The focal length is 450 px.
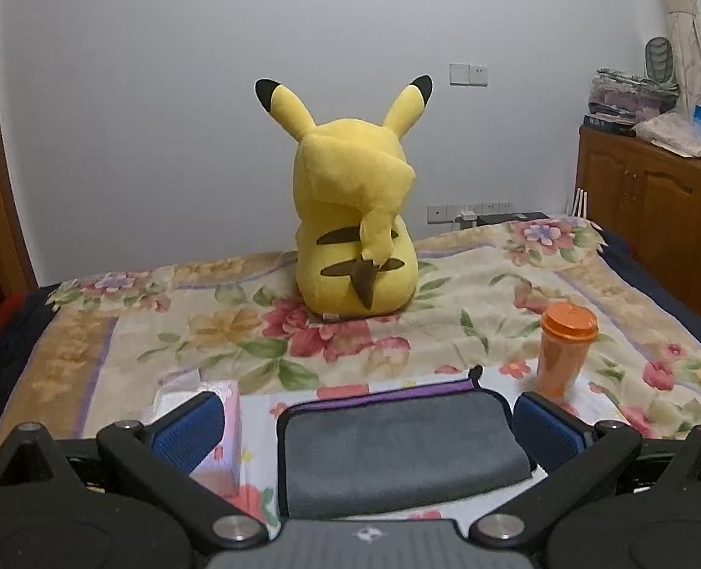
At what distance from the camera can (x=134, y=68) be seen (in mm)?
1443

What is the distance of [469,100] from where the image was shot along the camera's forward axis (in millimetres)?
1737

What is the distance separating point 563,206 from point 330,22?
4.586 ft

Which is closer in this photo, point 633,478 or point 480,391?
point 633,478

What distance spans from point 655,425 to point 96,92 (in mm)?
1978

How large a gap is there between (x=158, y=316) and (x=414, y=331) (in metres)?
0.52

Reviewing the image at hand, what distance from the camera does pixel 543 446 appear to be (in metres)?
0.11

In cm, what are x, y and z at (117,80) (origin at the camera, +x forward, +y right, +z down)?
(144.9, -91.4, -79.5)

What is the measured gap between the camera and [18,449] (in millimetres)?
73

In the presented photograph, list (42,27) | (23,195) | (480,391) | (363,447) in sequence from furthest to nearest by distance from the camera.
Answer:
(23,195) → (42,27) → (480,391) → (363,447)

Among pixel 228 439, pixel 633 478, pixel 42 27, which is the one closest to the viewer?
pixel 633 478

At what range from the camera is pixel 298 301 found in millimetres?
933

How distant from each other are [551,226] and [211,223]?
1.30 meters

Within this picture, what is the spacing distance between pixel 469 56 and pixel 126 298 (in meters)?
1.57

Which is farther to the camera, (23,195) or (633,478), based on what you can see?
(23,195)

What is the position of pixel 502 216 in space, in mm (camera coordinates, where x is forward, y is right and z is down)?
(1996, 708, -320)

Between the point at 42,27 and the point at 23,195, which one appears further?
the point at 23,195

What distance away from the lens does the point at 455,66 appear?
1.67 metres

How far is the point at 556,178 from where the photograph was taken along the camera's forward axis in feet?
6.43

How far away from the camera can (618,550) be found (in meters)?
0.05

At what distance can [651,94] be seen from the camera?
1.47 m

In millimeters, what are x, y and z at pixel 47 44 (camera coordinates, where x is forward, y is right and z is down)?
(1297, -1228, -963)

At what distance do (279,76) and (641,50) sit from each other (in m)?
1.76
